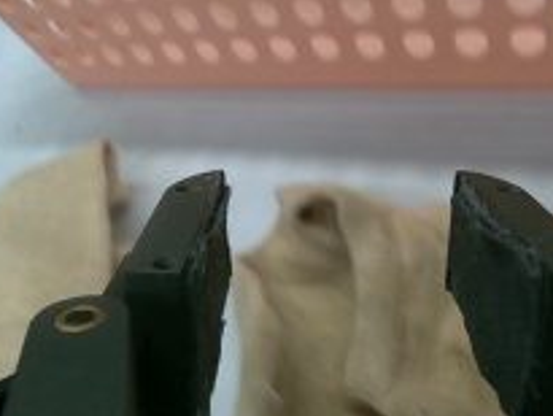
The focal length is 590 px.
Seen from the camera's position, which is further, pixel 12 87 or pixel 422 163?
pixel 12 87

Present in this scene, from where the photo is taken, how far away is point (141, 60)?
222 mm

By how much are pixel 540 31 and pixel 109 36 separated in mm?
146

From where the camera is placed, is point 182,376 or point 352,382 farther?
point 352,382

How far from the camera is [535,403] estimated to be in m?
0.075

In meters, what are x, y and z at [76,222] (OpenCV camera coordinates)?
(-0.062, 0.004, 0.185)

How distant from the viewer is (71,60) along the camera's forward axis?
0.239m

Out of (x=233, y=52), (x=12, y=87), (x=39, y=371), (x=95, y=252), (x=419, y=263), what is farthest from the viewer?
(x=12, y=87)

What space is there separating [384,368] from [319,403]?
0.066 ft

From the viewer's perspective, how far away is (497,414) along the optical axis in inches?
4.95

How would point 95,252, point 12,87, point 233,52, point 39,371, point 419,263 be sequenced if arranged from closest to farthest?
point 39,371 < point 419,263 < point 95,252 < point 233,52 < point 12,87

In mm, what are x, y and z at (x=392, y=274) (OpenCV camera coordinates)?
(27, 15, 134)

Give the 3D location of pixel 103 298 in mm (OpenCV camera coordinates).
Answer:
(-22, 11, 76)

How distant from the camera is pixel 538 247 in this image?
7.5cm

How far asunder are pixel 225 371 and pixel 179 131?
9.7 cm

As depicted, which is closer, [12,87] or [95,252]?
[95,252]

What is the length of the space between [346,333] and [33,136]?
174 millimetres

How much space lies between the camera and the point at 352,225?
0.471 feet

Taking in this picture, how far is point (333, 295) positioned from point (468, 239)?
6.6 cm

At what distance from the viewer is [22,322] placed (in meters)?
0.168

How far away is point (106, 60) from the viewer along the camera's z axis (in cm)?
23.0

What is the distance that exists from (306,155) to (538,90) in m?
0.074

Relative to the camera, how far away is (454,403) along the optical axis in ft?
0.421
